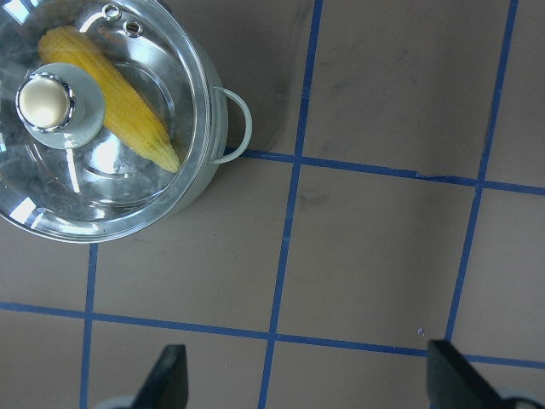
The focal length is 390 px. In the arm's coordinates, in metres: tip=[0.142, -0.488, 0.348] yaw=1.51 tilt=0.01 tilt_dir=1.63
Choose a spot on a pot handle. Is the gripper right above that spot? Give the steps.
Pot handle: pixel (248, 124)
Spot straight below the gripper: (281, 225)
Offset right in the picture ≈ -0.032 m
Offset up in the picture ≈ 0.114 m
Picture right, in the arm's axes = (cos(yaw), sin(yaw)) = (cos(1.51), sin(1.51)) = (0.061, 0.998)
Picture up, in the arm's axes = (-sin(yaw), cos(yaw)) = (-0.998, 0.061)
Move = offset right × picture right + offset up × picture up = -0.032 × (0.061, 0.998) + 0.114 × (-0.998, 0.061) = (-0.116, -0.025) m
New position = tip + move = (0.142, -0.488) + (-0.116, -0.025) = (0.026, -0.513) m
Distance to move = √((-0.116)² + (-0.025)²) = 0.119 m
Lined up (within 0.02 m)? 0.119 ≥ 0.02, so no
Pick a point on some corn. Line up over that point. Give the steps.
Corn: pixel (128, 115)
Spot straight below the gripper: (281, 225)
Offset right in the picture ≈ -0.154 m
Offset up in the picture ≈ 0.129 m
Picture right, in the arm's axes = (cos(yaw), sin(yaw)) = (cos(1.51), sin(1.51)) = (0.061, 0.998)
Picture up, in the arm's axes = (-sin(yaw), cos(yaw)) = (-0.998, 0.061)
Move = offset right × picture right + offset up × picture up = -0.154 × (0.061, 0.998) + 0.129 × (-0.998, 0.061) = (-0.138, -0.146) m
New position = tip + move = (0.142, -0.488) + (-0.138, -0.146) = (0.004, -0.634) m
Distance to move = √((-0.138)² + (-0.146)²) = 0.201 m
Lined up already (within 0.02 m)? 0.201 ≥ 0.02, so no
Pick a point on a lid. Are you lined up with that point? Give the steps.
Lid: pixel (111, 178)
Spot straight below the gripper: (281, 225)
Offset right in the picture ≈ -0.181 m
Offset up in the picture ≈ 0.066 m
Picture right, in the arm's axes = (cos(yaw), sin(yaw)) = (cos(1.51), sin(1.51)) = (0.061, 0.998)
Picture up, in the arm's axes = (-sin(yaw), cos(yaw)) = (-0.998, 0.061)
Move = offset right × picture right + offset up × picture up = -0.181 × (0.061, 0.998) + 0.066 × (-0.998, 0.061) = (-0.077, -0.177) m
New position = tip + move = (0.142, -0.488) + (-0.077, -0.177) = (0.065, -0.665) m
Distance to move = √((-0.077)² + (-0.177)²) = 0.193 m
Lined up (within 0.02 m)? 0.193 ≥ 0.02, so no
